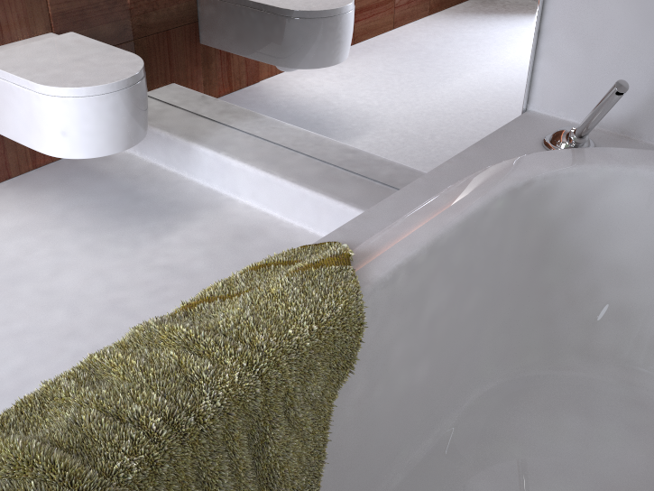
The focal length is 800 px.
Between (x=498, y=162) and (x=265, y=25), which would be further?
(x=265, y=25)

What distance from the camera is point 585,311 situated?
66.0 inches

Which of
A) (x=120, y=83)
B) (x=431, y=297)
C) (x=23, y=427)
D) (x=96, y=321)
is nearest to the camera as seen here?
(x=23, y=427)

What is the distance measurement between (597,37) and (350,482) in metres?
1.08

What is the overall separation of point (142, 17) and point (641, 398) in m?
1.94

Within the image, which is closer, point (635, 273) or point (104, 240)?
point (635, 273)

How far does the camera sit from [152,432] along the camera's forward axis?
912 mm

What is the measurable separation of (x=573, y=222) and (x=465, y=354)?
350mm

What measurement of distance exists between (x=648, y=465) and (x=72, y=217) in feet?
5.49

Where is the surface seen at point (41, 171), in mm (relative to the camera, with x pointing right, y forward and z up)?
(-920, 2598, 240)

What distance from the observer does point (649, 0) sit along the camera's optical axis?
1.63 m

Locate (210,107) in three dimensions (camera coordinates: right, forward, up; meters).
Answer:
(-0.38, 2.62, 0.45)

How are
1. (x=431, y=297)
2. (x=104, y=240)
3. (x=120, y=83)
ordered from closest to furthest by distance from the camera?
(x=431, y=297) → (x=120, y=83) → (x=104, y=240)

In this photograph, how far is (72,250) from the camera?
7.20 ft

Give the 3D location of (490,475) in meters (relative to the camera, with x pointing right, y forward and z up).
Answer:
(0.30, 1.43, -0.42)

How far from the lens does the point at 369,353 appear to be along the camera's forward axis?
49.8 inches

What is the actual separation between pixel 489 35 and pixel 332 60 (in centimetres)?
49

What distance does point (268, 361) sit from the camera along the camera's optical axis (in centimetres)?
103

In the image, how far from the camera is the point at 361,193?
87.7 inches

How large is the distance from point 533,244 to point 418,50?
0.66m

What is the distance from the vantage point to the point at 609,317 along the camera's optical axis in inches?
65.7

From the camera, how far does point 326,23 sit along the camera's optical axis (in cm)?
217

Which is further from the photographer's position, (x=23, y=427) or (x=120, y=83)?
(x=120, y=83)
